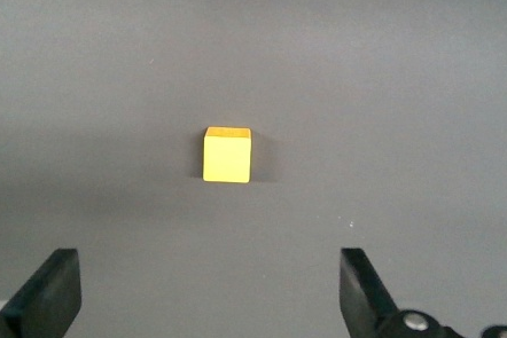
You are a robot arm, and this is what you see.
* **width of the yellow block (centimetres):** 5.3
* **camera range to the yellow block (centimetres):** 47.9
